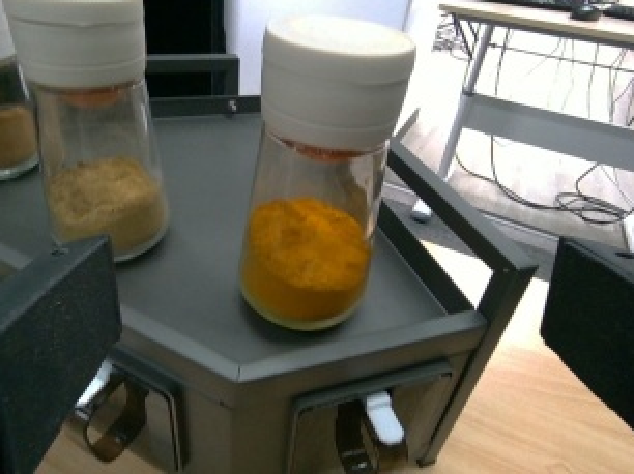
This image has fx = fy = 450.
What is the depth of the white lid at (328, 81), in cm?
15.0
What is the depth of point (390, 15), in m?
1.702
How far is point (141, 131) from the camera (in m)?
0.206
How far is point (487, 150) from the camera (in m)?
2.331
